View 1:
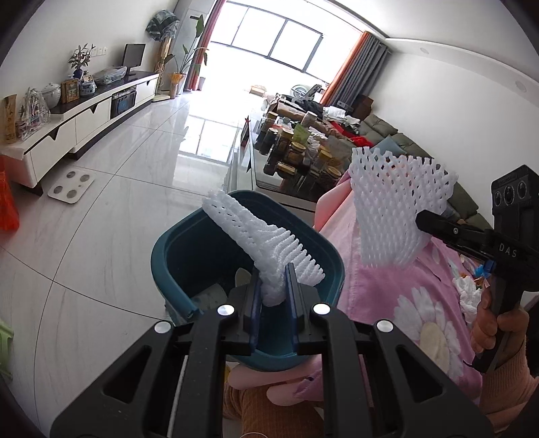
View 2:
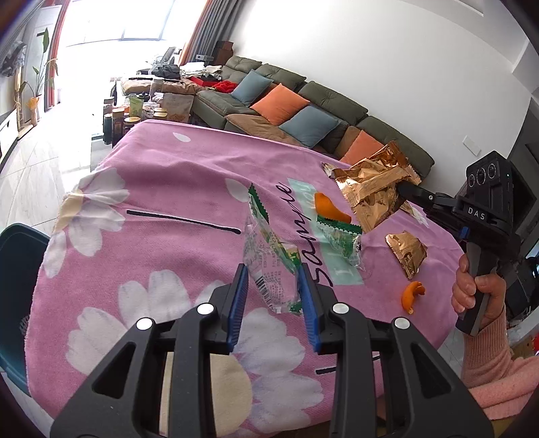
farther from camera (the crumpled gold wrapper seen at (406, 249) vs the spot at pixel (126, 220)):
crumpled gold wrapper seen at (406, 249)
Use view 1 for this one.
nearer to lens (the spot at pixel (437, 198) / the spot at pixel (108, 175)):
spot at pixel (437, 198)
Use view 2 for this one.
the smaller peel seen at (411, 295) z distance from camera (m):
0.2
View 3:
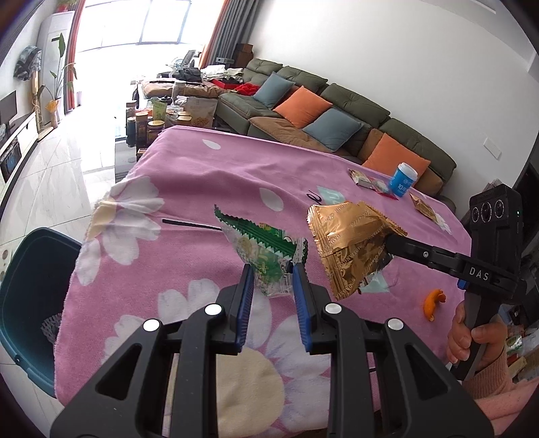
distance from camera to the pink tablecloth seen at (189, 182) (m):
0.2
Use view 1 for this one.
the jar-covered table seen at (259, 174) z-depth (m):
0.9
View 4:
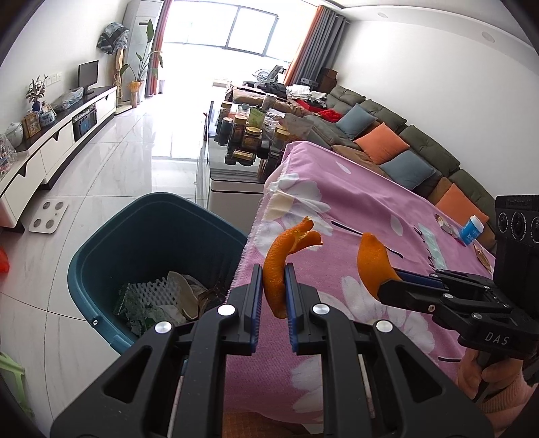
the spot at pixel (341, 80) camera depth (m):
2.8
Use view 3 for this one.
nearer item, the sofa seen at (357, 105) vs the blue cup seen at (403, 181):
blue cup
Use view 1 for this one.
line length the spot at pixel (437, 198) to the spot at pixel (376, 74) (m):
4.1
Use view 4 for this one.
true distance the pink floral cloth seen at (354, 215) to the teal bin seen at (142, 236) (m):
0.3
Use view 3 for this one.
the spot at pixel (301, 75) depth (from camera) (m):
1.9
